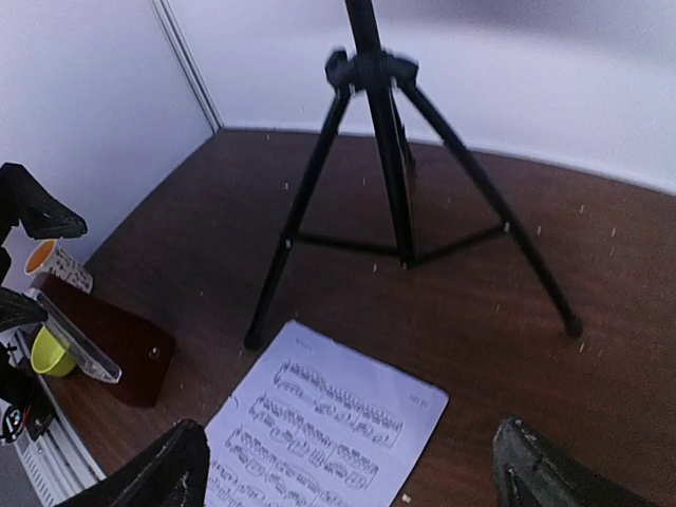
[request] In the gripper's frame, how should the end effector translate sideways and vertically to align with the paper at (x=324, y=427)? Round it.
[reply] Move the gripper 2 centimetres to the left and 21 centimetres down.
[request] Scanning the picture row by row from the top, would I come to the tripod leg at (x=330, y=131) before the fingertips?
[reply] Yes.
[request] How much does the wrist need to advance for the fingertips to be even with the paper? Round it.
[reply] 17 centimetres from the fingertips.
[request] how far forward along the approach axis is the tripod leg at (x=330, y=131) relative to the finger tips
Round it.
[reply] 22 centimetres forward.
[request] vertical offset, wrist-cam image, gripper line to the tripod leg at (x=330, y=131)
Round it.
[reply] Roughly 6 centimetres up.
